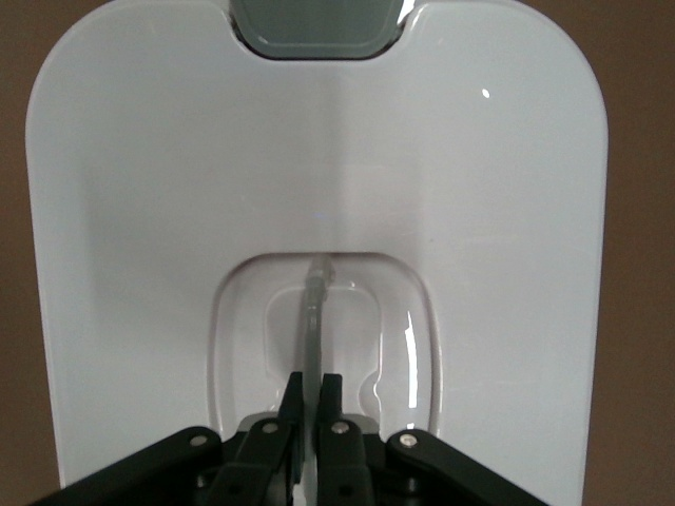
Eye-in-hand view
Query: Do you think the spot at <365, 462> or the spot at <146, 369> is closer to the camera?
Result: spot at <365, 462>
Query: please estimate depth for the spot at <429, 95>
(Unit: inches) Leave out the unit.
Result: 6.1
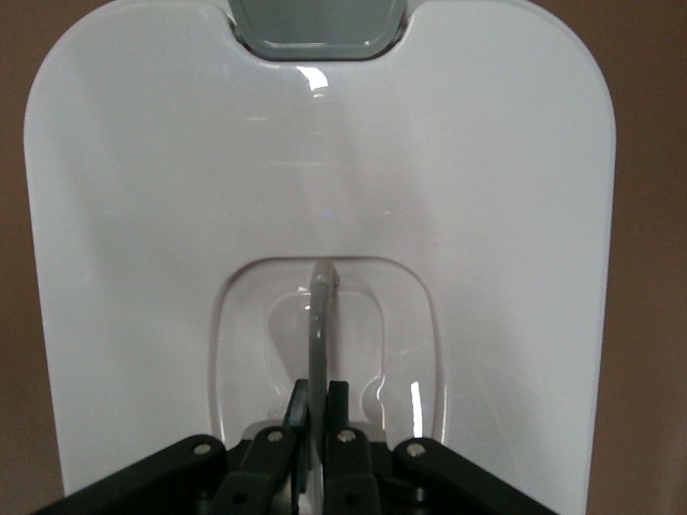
Query: please estimate depth for the spot at <346, 425>
(Unit: inches) Leave out the unit.
Result: 5.0
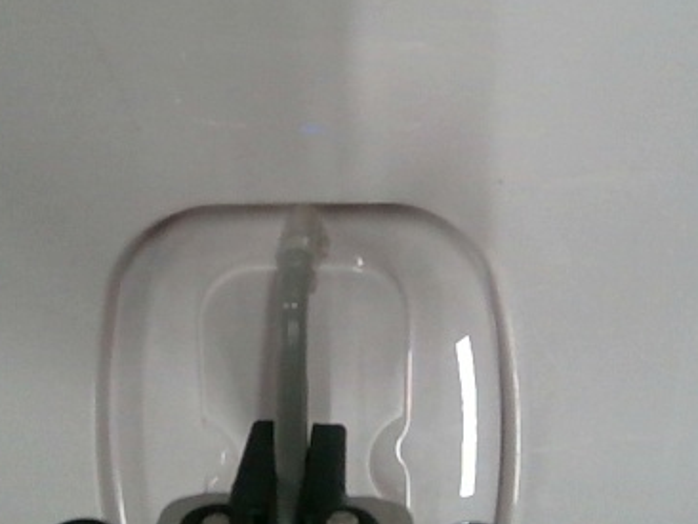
Query: please estimate depth for the spot at <538, 212>
(Unit: inches) Leave out the unit.
Result: 6.7
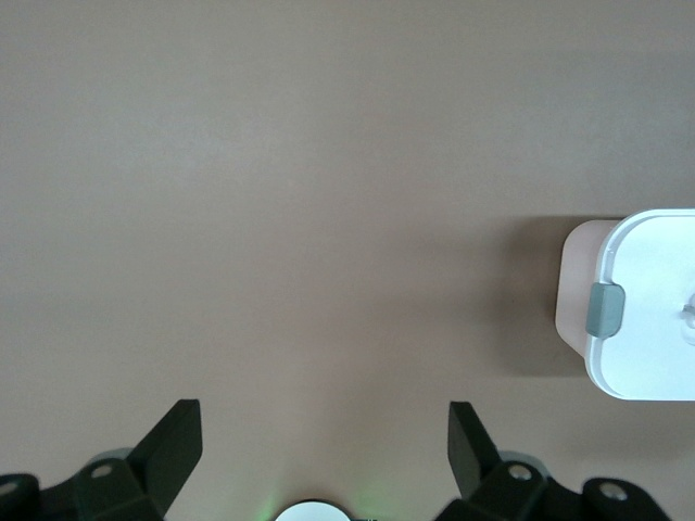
Query: please estimate depth for the spot at <626, 152>
(Unit: inches) Leave out the unit.
Result: 24.2
